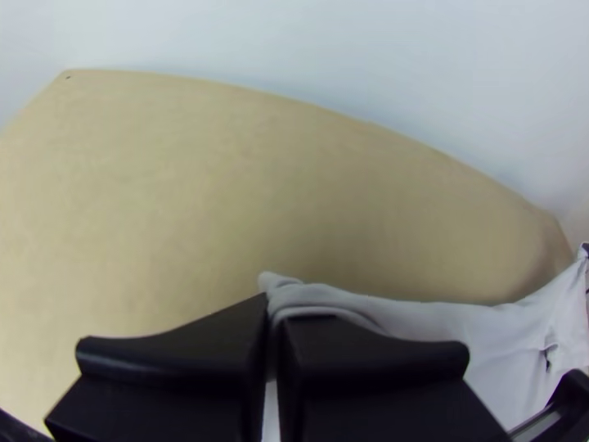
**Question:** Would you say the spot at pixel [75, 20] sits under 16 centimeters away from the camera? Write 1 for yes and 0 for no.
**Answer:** 0

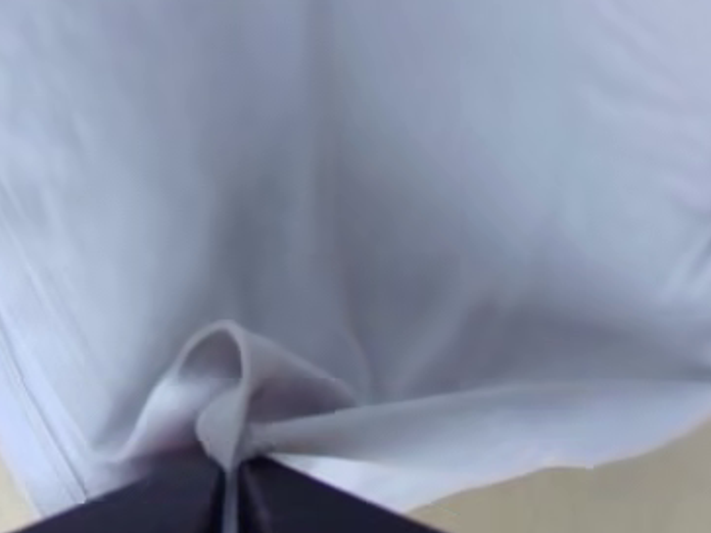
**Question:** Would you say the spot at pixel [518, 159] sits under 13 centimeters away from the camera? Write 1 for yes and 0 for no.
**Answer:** 0

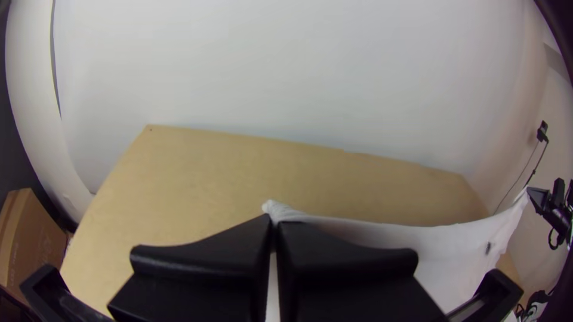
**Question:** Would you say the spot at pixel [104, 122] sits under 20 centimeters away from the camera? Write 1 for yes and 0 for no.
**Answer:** 0

